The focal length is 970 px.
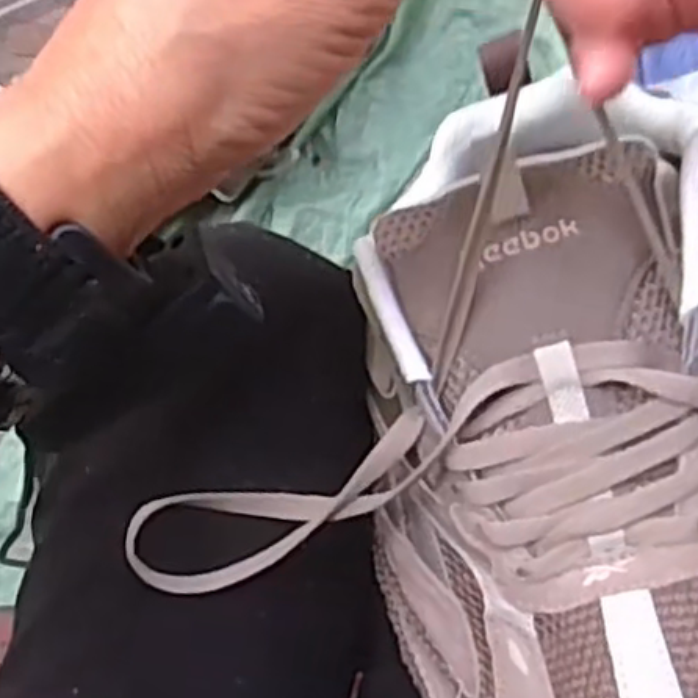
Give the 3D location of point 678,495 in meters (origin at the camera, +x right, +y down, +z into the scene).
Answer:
(0.095, 0.043, 0.286)

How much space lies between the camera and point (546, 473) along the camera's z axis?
0.945 ft

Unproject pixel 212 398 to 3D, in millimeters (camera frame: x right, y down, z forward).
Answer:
(-47, 17, 329)

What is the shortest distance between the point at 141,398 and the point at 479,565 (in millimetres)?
126

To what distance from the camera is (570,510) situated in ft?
0.945

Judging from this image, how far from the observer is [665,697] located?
0.266 metres

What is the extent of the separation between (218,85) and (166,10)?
0.056ft

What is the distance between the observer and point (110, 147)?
19.5cm

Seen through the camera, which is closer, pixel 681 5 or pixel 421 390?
pixel 681 5

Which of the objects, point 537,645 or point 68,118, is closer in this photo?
point 68,118

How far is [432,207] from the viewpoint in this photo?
0.298 m

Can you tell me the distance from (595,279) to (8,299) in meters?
0.168

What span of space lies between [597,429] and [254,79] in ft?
0.482

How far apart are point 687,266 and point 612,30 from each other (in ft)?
0.281

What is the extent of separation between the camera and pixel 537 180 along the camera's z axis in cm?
28.9

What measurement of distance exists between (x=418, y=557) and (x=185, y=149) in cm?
18.0

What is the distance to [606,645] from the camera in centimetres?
27.6

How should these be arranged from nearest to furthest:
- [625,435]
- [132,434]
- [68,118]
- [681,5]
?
[68,118], [681,5], [625,435], [132,434]

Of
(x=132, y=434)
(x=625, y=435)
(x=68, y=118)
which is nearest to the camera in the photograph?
(x=68, y=118)

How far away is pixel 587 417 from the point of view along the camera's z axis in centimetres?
28.7

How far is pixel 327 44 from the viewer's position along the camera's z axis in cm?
20.2

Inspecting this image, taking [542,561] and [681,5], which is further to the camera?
[542,561]

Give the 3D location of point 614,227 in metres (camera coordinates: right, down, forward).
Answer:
(0.075, -0.034, 0.287)
